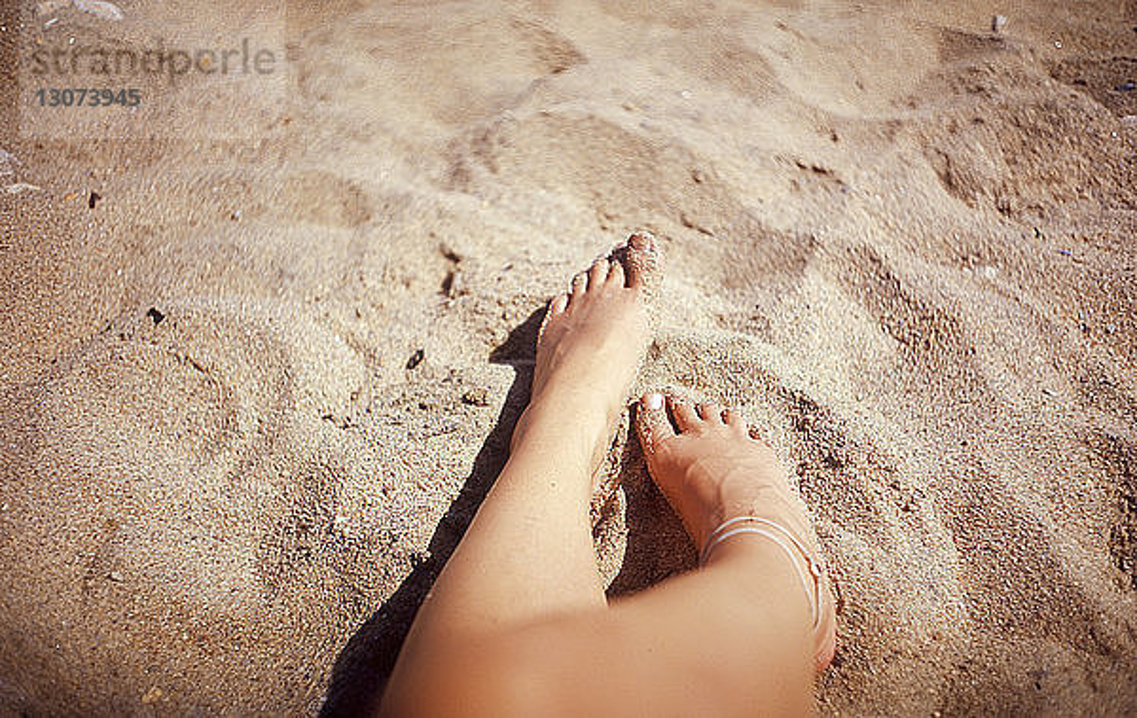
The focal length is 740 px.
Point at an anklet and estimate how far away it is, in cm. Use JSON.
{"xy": [785, 546], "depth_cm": 48.6}
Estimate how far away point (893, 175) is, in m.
0.71
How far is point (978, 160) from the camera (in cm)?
72.4
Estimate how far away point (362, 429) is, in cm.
55.5
